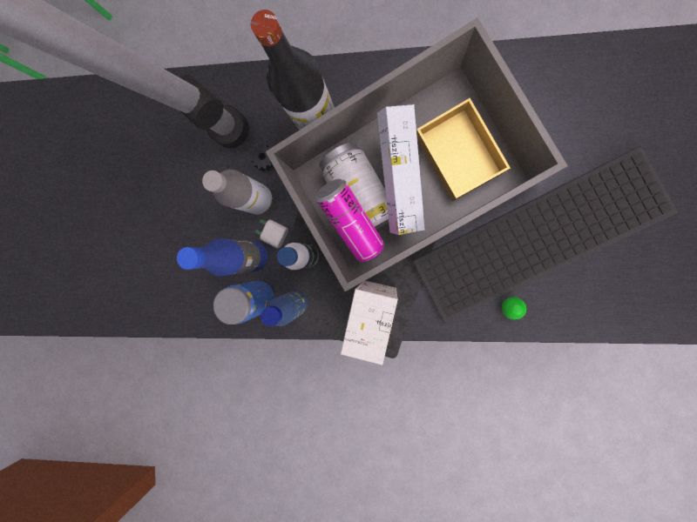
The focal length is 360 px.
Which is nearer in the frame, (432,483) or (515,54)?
(515,54)

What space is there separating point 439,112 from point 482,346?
1063mm

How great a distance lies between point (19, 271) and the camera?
2.538ft

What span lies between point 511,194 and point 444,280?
0.191 metres

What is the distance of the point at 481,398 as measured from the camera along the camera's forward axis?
1444 mm

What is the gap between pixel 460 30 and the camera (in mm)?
538

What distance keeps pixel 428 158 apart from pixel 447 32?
1085 mm

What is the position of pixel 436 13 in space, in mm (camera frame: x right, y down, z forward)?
(354, -991, 1431)

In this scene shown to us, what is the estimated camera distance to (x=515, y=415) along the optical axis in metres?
1.430

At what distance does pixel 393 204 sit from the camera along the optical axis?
22.31 inches

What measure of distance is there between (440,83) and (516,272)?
37.0 centimetres

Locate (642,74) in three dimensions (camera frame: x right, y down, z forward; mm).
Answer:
(509, -324, 620)

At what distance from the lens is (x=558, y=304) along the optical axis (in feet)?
2.114

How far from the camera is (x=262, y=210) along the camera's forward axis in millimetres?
676

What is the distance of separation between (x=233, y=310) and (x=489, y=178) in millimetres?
482

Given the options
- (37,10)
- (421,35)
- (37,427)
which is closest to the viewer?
(37,10)

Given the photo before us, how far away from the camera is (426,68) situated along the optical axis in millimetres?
582

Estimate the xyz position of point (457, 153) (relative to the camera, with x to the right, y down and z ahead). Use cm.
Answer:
(19.9, -19.6, 65.3)

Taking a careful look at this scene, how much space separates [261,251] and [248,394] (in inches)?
43.39

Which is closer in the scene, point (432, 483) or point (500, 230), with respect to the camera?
point (500, 230)

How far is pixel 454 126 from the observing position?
0.653 meters

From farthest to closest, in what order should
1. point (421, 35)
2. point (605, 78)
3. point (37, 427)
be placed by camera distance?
point (37, 427), point (421, 35), point (605, 78)
